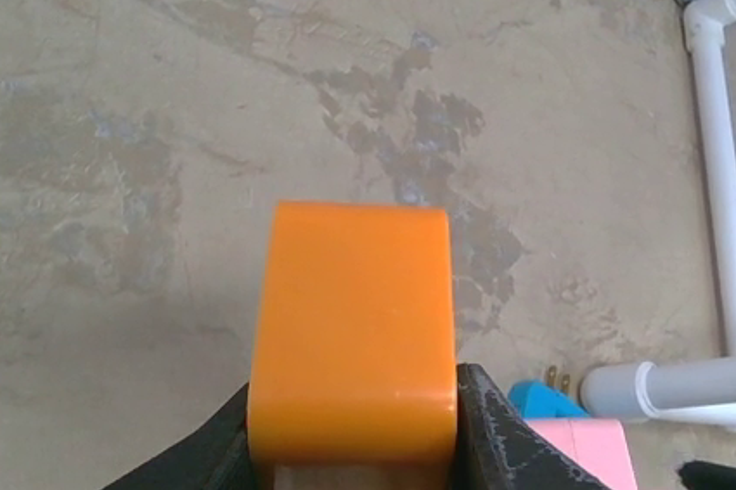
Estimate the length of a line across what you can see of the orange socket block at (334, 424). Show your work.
Real span: about 3.0 cm
Endpoints: (248, 424), (454, 424)
Span in pixels = 454 - 248 = 206 px
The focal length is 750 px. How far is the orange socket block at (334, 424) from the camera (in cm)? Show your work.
Depth = focal length * real span / span in pixels = 750 * 3.0 / 206 = 10.9 cm
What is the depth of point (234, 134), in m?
0.345
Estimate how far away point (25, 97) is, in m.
0.286
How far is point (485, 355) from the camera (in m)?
0.425
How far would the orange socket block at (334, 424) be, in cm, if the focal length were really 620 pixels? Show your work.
Depth = focal length * real span / span in pixels = 620 * 3.0 / 206 = 9.0 cm
